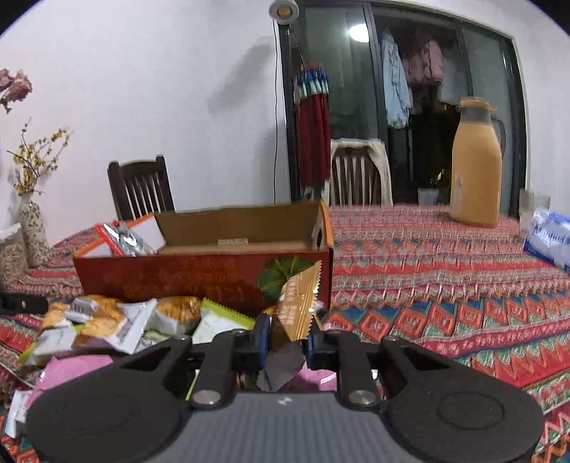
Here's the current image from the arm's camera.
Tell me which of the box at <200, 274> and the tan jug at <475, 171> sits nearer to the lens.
The box
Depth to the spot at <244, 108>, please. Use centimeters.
178.1 centimeters
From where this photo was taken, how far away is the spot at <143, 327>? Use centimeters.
19.6 centimeters
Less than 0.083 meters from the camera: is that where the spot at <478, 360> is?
Nope
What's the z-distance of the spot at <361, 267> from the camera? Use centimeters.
35.5 centimeters
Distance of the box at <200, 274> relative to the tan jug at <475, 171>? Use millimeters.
613 millimeters
